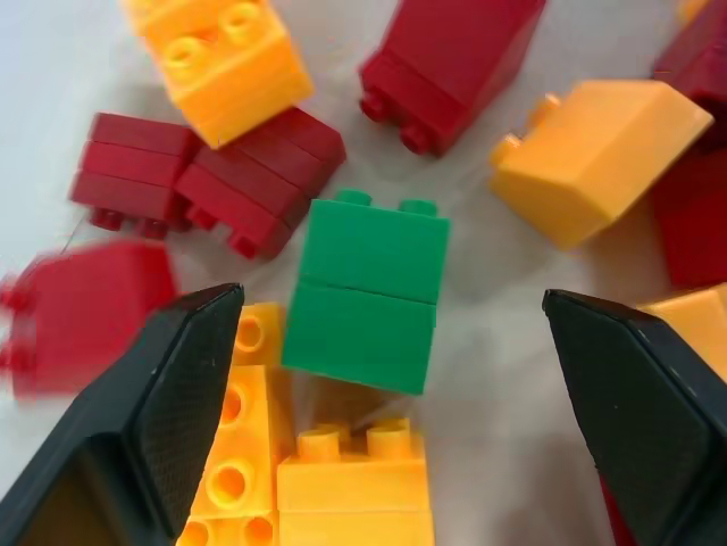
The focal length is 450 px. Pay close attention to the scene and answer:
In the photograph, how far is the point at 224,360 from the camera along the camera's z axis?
0.279 ft

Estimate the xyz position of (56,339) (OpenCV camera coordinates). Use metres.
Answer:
(-0.074, 0.016, 0.106)

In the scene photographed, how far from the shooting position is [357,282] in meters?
0.099

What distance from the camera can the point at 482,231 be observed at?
4.77 inches

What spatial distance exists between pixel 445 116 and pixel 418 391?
0.215 feet

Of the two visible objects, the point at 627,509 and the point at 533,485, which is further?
the point at 533,485

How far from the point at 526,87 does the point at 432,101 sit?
35mm

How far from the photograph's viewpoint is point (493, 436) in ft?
0.367

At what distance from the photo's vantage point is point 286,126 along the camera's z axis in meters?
0.119

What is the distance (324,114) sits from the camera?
13.0 cm

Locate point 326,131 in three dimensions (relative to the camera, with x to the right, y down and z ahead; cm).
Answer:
(-1.0, -3.8, 11.9)

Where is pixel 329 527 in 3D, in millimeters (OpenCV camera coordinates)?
(-7, 54, 94)

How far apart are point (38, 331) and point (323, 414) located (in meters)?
0.073

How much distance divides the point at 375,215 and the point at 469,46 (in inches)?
1.83

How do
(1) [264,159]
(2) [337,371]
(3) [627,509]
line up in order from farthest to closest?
(1) [264,159], (2) [337,371], (3) [627,509]

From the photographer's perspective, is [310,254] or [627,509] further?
[310,254]

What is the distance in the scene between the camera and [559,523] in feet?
0.350

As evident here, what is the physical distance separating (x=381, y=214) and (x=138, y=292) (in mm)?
62

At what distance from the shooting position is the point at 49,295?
0.110 m

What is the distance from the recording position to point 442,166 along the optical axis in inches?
4.96

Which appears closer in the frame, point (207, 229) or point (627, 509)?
point (627, 509)

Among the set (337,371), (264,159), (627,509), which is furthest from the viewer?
(264,159)

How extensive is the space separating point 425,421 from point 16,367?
102mm
